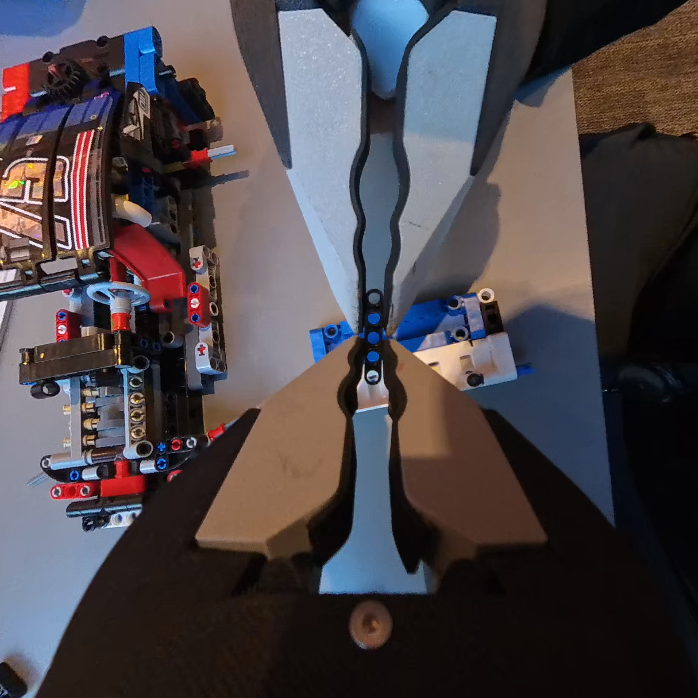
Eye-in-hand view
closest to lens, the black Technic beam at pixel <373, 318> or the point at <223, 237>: The black Technic beam at pixel <373, 318>.
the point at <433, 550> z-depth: 7 cm.
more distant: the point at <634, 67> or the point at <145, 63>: The point at <634, 67>.
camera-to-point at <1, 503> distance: 22 cm.
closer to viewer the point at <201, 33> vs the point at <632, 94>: The point at <201, 33>.
